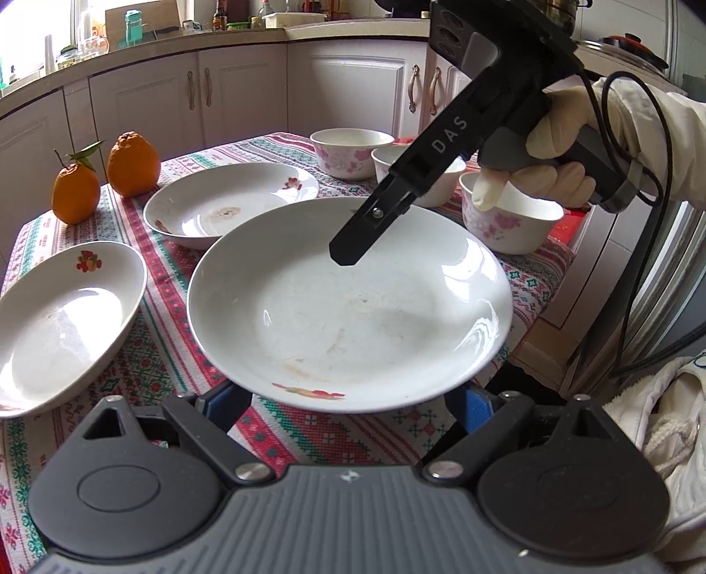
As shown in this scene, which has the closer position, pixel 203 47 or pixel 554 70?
pixel 554 70

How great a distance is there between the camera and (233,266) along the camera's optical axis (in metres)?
0.19

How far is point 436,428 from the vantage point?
0.529 feet

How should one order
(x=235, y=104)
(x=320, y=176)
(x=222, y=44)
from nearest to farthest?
1. (x=320, y=176)
2. (x=222, y=44)
3. (x=235, y=104)

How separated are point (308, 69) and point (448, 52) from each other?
1084 millimetres

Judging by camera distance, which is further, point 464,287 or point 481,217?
point 481,217

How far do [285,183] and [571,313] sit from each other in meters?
0.84

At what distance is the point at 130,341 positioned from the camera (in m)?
0.20

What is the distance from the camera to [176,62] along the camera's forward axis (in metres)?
0.76

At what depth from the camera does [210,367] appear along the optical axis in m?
0.18

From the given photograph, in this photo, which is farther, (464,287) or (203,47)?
(203,47)

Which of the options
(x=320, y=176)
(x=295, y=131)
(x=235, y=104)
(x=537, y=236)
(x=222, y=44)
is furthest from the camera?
(x=295, y=131)

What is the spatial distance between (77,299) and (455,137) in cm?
31.1

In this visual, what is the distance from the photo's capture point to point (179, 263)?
0.866 feet

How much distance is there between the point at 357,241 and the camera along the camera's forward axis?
164 millimetres

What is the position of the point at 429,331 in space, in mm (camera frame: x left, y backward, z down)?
(-44, -177, 19)

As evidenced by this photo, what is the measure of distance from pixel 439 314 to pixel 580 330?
0.86 meters

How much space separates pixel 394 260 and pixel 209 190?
0.26 metres

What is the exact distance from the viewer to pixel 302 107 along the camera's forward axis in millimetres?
1131

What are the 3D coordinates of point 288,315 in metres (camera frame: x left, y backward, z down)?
(0.035, -0.184, 0.010)

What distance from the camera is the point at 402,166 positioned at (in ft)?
0.44

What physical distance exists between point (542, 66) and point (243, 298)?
21.6 centimetres

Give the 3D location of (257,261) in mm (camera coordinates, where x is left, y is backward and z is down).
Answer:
(58, -199, -22)
